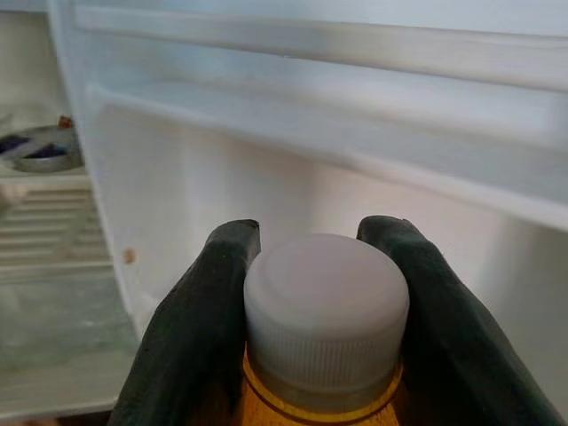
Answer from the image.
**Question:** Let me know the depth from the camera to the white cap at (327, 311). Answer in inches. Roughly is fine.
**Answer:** Approximately 2 in.

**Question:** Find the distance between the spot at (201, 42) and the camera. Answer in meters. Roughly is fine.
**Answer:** Approximately 0.20 m.

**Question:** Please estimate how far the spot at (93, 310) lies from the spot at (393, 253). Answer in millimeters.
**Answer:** Approximately 700 mm.

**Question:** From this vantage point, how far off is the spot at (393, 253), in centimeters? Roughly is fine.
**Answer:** Approximately 7 cm.

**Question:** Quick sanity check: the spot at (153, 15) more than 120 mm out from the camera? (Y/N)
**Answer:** Y.

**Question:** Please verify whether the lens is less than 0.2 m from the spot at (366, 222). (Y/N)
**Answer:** Y.

